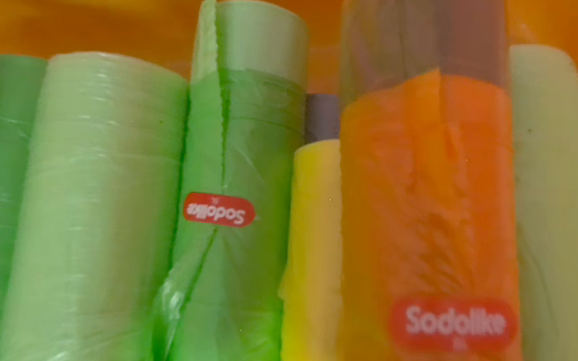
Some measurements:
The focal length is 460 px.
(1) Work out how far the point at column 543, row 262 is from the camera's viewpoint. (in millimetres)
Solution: 118 mm.
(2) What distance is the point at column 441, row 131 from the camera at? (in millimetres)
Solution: 99 mm.
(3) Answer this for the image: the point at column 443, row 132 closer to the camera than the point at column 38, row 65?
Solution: Yep.
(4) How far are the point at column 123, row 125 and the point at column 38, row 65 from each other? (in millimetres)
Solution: 58 mm.
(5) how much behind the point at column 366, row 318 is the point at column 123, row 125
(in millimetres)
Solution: 61 mm.
